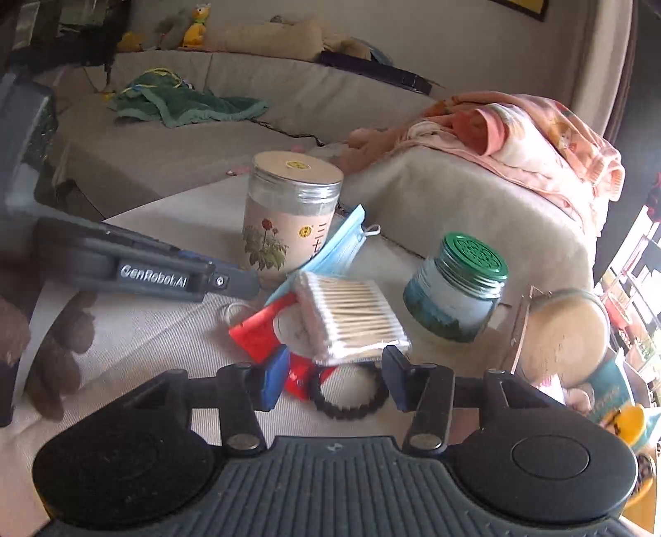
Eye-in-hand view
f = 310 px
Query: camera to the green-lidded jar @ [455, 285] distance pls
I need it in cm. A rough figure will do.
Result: 23 centimeters
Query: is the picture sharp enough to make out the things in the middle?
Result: yes, fairly clear
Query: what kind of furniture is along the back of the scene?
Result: there's a light beige sofa with some cloths lying on it.
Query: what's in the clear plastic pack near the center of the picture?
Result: it looks like a bunch of cotton swabs.
